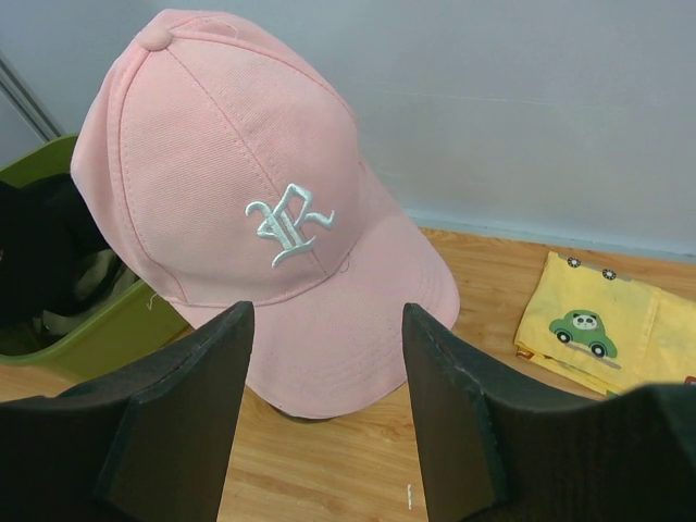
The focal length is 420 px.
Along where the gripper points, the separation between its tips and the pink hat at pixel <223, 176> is 7.8 centimeters.
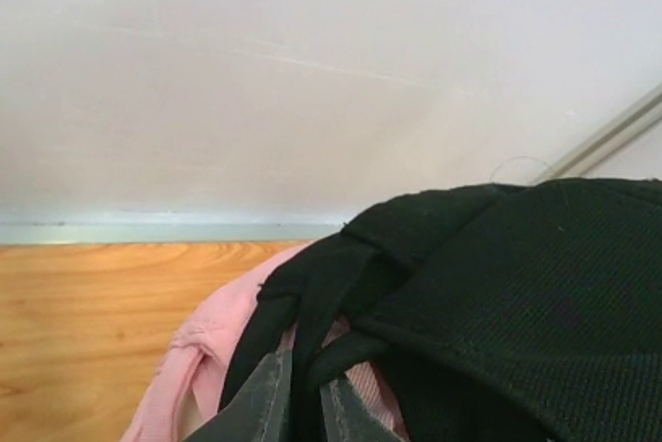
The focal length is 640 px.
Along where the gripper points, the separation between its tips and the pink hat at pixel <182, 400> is 0.7 centimeters.
